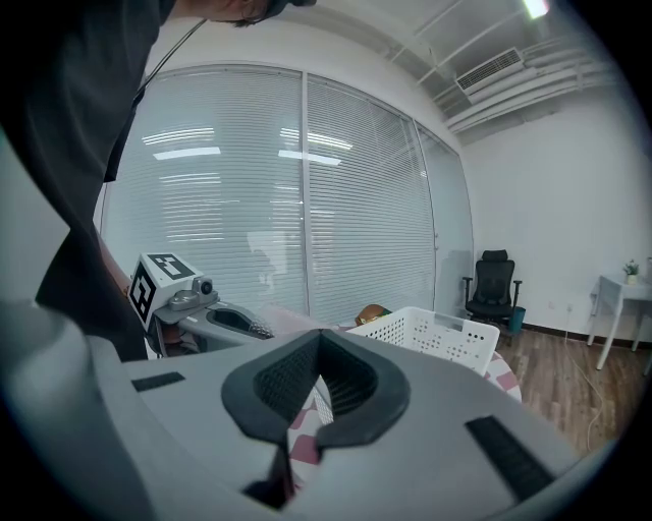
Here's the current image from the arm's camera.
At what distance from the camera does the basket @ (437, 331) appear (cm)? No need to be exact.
About 32 cm
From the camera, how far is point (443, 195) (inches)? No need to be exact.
About 48 in
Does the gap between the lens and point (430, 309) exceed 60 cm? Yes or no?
Yes
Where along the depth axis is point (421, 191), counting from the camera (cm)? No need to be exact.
About 107 cm
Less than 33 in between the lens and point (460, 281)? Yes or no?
No
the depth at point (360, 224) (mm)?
About 842 mm
